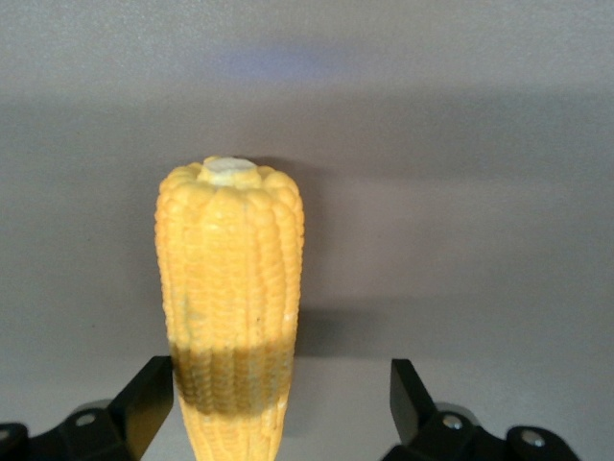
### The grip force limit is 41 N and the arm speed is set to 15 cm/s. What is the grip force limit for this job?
The grip force limit is 41 N.

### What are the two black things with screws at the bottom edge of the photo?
They are the fingers of the gripper.

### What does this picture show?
An ear of corn stands out against a plain grey surface, with two black gripper fingers at the bottom of the view.

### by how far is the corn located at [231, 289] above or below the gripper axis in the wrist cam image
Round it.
Up: 0.05 m.

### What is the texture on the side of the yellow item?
Bumpy rows of kernels

